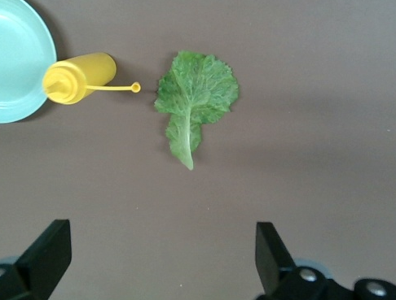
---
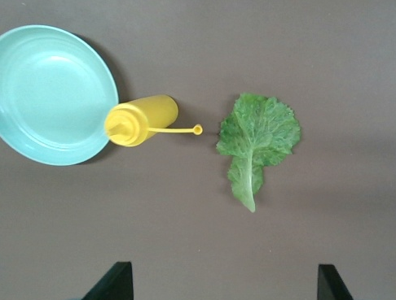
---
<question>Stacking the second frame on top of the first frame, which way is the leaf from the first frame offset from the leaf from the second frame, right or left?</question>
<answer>left</answer>
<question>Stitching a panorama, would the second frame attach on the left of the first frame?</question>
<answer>yes</answer>
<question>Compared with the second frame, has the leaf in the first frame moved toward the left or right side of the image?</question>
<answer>left</answer>
